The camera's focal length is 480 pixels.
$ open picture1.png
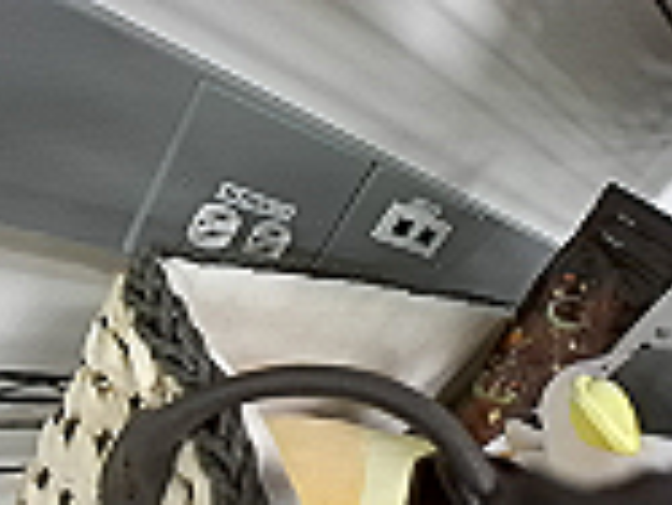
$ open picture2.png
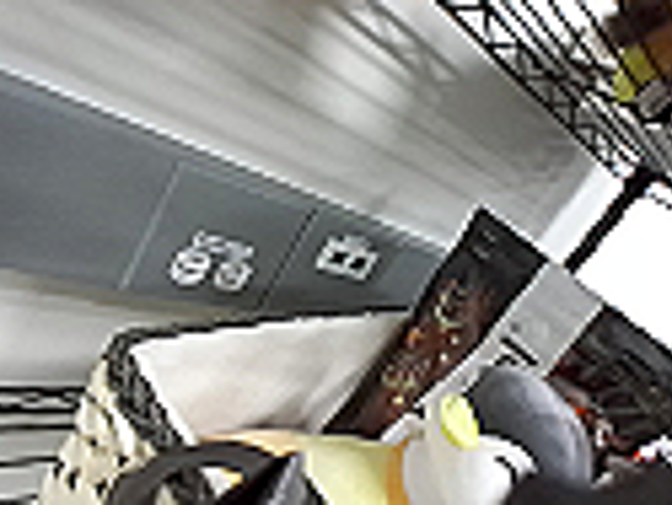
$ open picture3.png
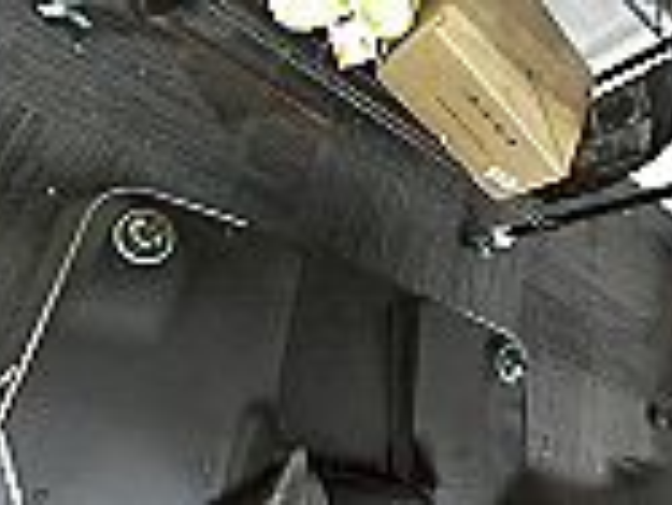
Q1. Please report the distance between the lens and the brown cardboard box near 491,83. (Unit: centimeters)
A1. 69.4

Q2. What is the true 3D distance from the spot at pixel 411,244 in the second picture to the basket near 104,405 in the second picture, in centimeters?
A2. 36.1

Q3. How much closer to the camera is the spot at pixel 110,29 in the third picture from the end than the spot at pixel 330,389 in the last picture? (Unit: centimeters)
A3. 33.7

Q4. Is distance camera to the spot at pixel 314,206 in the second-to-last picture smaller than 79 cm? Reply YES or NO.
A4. YES

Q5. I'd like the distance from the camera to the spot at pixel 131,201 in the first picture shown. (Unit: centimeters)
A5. 28.7

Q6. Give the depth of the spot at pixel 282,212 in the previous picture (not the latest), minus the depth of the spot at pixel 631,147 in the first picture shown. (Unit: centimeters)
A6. -7.2

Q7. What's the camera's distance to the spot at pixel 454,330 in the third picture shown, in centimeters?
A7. 67.6

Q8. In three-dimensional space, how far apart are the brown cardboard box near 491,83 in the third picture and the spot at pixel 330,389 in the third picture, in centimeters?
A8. 48.7

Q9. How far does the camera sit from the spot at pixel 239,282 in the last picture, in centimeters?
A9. 52.2

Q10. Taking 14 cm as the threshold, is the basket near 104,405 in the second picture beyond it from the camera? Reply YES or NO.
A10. YES

